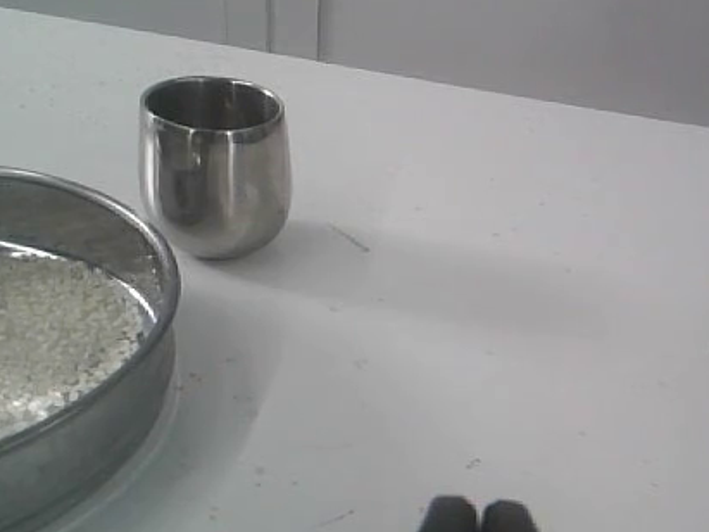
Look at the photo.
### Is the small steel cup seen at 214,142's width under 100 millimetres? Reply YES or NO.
YES

